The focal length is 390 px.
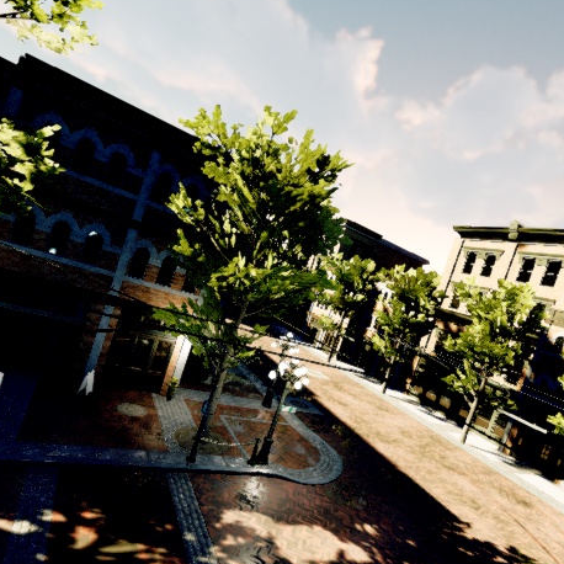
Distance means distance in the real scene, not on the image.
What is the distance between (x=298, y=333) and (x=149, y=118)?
121 ft

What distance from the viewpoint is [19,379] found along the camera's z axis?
1363cm

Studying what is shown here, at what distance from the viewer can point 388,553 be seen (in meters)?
9.78

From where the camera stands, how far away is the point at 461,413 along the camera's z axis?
90.0ft

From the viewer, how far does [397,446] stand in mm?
18720

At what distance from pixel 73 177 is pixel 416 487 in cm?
1667

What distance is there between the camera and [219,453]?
12423 millimetres

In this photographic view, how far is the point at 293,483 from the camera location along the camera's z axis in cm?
1213

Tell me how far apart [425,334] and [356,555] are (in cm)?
2218

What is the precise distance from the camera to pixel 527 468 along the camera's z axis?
2133 cm

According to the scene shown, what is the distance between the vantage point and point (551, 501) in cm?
1688

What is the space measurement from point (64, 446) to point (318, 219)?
29.6ft

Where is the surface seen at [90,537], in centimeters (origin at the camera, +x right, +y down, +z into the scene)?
(-375, 508, 776)

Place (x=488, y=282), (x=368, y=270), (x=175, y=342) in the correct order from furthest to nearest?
(x=368, y=270), (x=488, y=282), (x=175, y=342)

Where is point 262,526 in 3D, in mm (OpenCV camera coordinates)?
(-463, 6181, 9506)

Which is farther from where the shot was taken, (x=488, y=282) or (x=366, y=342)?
(x=366, y=342)

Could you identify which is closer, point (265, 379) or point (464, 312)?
point (265, 379)

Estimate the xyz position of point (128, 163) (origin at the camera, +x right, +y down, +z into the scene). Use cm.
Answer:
(-513, -396, 1442)

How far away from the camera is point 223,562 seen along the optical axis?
7964 mm

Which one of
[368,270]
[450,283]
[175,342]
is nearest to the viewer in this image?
[175,342]

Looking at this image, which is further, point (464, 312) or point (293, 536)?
point (464, 312)

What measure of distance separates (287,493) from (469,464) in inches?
510

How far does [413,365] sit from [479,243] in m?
11.4
